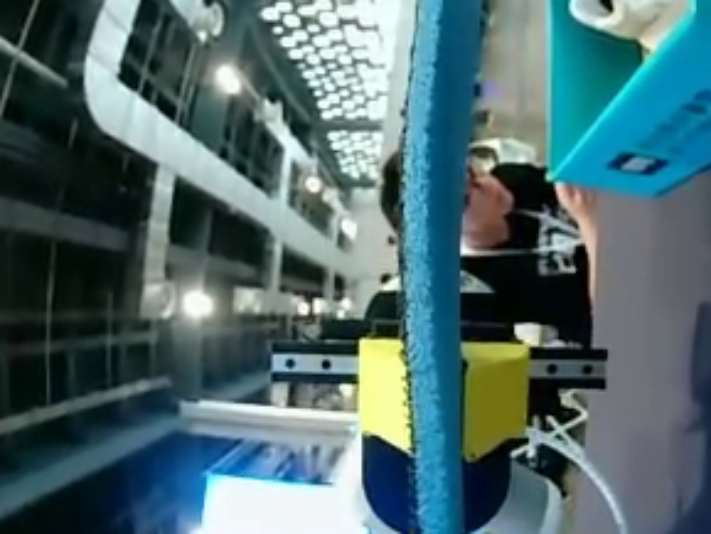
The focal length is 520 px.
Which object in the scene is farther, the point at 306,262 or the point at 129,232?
the point at 306,262

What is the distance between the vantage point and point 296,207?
801.6cm

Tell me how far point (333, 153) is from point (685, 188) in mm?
7757

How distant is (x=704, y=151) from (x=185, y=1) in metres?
7.355

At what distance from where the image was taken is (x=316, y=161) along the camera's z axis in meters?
8.055

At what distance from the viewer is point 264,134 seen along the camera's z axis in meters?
8.171

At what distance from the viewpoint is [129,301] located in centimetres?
627.4

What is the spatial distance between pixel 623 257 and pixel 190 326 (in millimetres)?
7017

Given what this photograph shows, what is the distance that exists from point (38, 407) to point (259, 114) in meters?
5.379

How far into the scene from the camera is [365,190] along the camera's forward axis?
25.273 ft

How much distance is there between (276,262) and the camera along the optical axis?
26.356ft

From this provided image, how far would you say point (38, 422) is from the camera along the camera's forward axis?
4728 mm

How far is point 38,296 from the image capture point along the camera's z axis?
489.9 cm

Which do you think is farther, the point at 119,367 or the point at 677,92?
the point at 119,367

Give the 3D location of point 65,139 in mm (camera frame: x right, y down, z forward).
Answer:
(-3350, -1545, 5142)

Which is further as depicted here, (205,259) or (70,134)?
(205,259)

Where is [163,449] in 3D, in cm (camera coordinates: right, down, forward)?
(-269.2, 232.8, 639.6)

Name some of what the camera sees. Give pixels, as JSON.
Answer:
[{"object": "insole", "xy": [436, 111]}]
